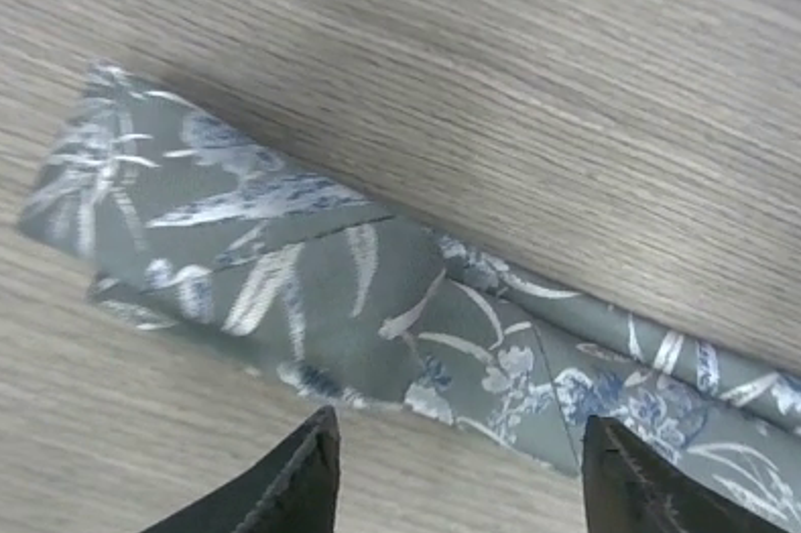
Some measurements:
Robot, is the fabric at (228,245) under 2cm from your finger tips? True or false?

false

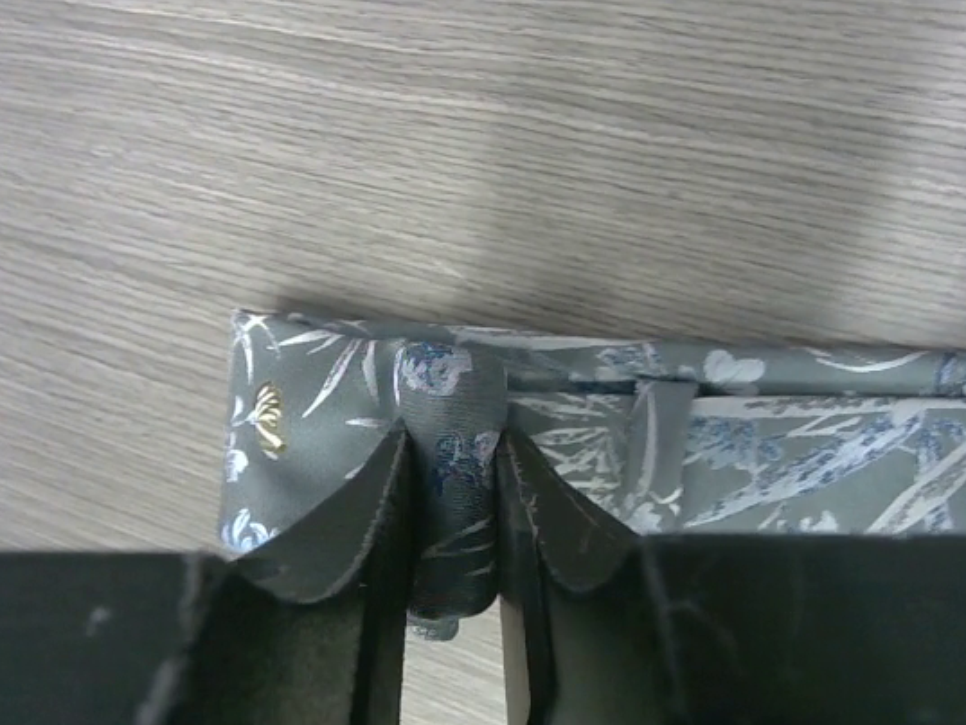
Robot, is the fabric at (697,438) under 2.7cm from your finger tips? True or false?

false

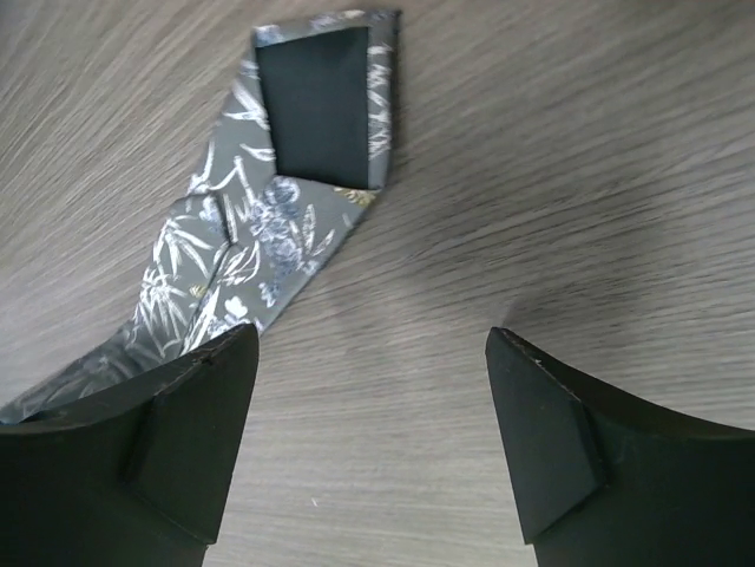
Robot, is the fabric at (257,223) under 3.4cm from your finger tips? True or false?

false

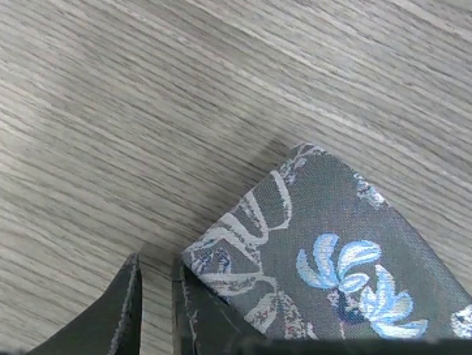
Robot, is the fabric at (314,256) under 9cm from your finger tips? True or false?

true

